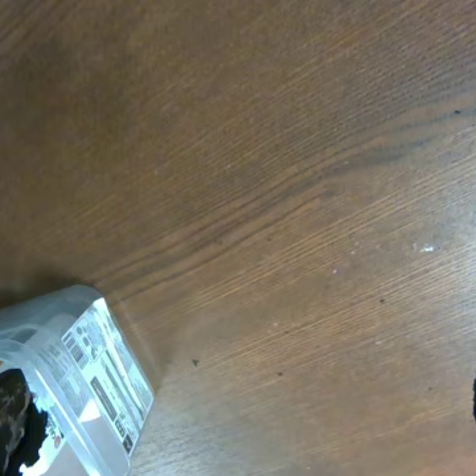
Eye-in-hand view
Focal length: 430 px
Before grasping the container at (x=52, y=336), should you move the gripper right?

No

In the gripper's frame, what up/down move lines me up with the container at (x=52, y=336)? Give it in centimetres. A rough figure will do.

down by 8

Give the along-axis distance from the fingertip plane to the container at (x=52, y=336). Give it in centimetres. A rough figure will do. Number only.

12

